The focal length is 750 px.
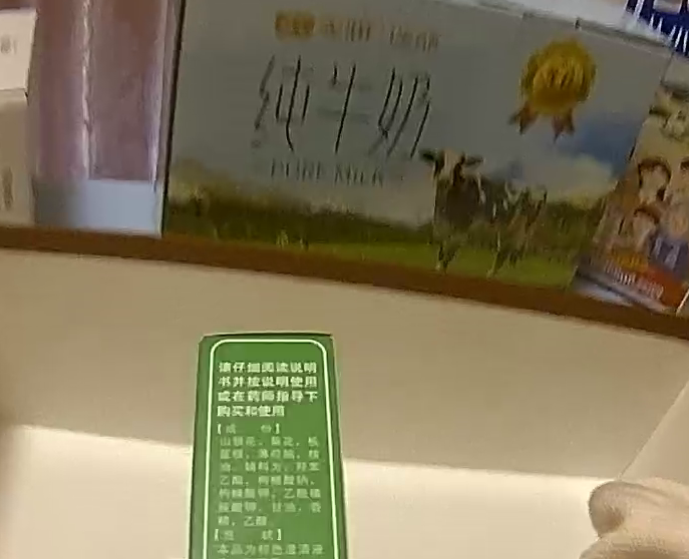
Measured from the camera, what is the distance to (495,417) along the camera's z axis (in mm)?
350

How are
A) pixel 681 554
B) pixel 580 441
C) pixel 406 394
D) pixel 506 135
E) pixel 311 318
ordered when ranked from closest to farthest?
pixel 681 554, pixel 311 318, pixel 406 394, pixel 580 441, pixel 506 135

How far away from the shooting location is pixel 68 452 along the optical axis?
1.082 feet

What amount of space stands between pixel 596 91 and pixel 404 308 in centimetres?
19.9

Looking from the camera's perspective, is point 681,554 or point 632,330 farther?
point 632,330

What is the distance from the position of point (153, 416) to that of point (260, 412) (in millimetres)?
200

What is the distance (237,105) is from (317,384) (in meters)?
0.243

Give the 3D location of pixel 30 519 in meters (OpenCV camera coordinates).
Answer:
(-0.138, 0.103, 0.297)

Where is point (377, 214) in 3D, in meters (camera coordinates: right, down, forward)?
(0.019, -0.037, 0.429)

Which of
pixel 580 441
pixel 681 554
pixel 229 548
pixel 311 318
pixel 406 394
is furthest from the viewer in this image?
pixel 580 441

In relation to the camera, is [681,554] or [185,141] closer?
[681,554]

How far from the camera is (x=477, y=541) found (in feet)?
1.120

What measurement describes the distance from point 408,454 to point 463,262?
0.492 ft

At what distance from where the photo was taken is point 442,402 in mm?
341

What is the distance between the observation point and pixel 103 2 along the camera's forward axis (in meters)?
1.229

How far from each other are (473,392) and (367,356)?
0.056m

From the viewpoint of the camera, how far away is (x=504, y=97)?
0.398 meters

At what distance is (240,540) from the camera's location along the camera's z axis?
0.128 meters

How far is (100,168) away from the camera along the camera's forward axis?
1.421 m

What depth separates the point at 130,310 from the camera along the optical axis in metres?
0.297

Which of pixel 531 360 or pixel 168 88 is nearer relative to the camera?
pixel 531 360

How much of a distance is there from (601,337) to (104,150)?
1.255 metres

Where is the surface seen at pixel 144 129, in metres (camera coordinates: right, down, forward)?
(-0.376, -0.297, 1.394)
